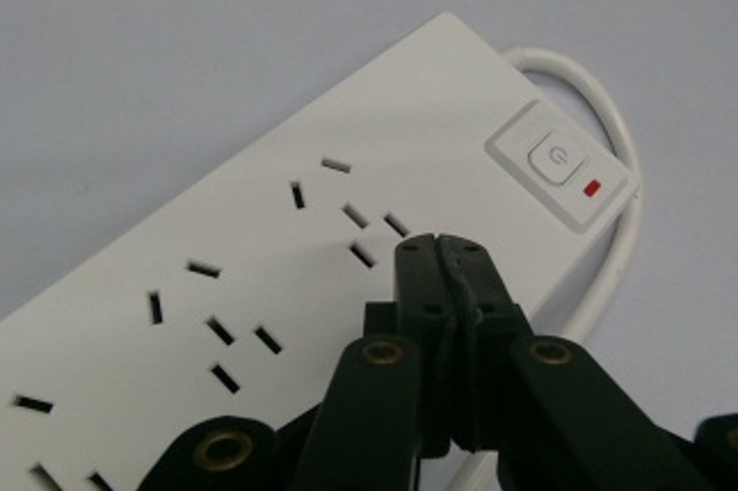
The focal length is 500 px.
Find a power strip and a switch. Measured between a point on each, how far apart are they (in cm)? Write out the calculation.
Power strip: at (197, 325), depth ≈ 11.4 cm
Switch: at (558, 156), depth ≈ 14.6 cm
Difference across the image ≈ 10.4 cm
Depth difference = 14.6 - 11.4 = 3.2 cm
Total distance = √(difference across the image² + depth difference²) = √(10.4² + 3.2²) = 10.9 cm
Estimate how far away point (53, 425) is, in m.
0.102
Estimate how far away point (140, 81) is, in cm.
15.9
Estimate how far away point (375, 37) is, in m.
0.182
